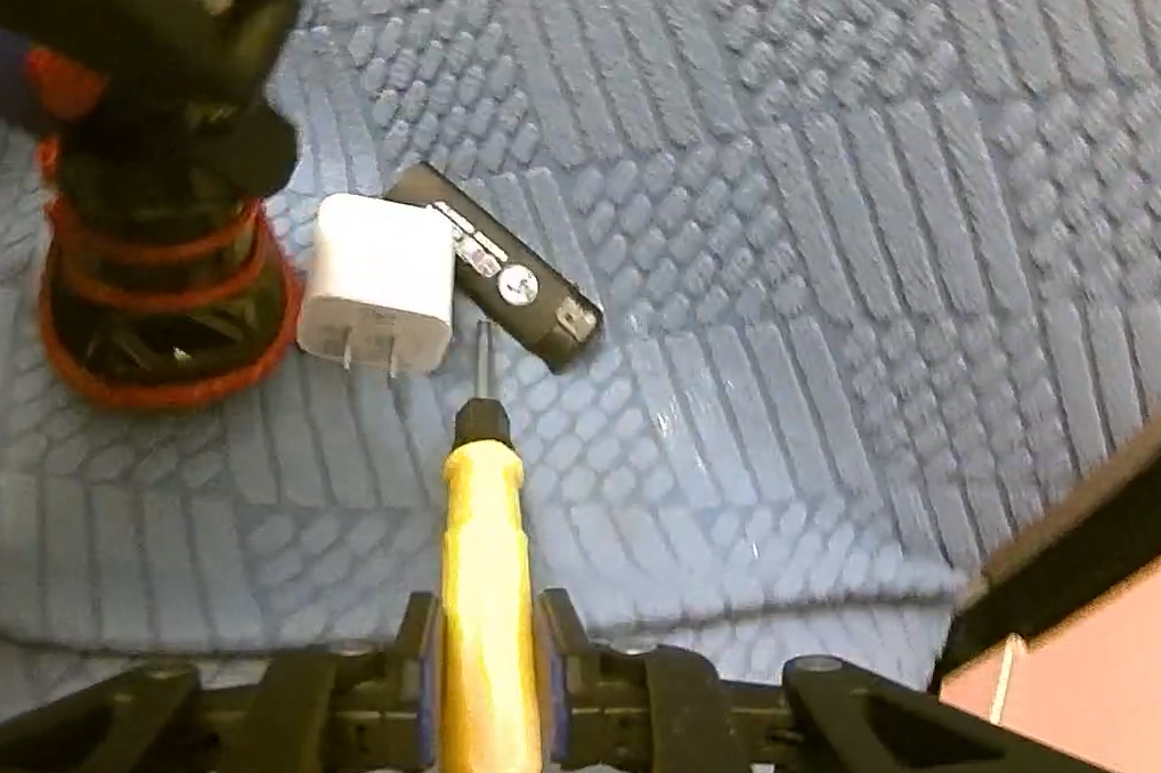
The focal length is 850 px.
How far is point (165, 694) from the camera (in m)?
0.082
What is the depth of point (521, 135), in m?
0.297
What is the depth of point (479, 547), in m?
0.150
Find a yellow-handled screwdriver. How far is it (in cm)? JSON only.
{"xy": [489, 668], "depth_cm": 13.0}
